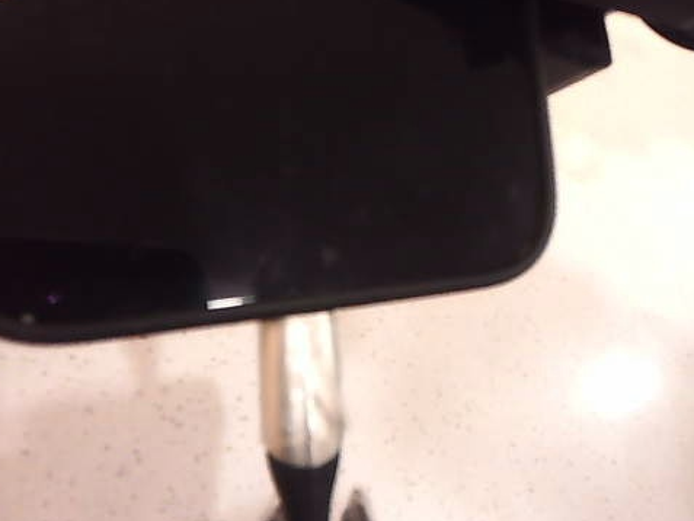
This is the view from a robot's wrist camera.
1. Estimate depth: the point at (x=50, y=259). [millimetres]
Approximately 71 millimetres.
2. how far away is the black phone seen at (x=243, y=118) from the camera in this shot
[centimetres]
Approximately 8 centimetres.
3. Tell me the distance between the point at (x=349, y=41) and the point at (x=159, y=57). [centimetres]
Approximately 2 centimetres.
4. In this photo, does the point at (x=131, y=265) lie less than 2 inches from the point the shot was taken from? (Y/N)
N.
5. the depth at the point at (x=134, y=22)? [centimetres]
Approximately 7 centimetres.
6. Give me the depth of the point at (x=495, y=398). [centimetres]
Approximately 22 centimetres.
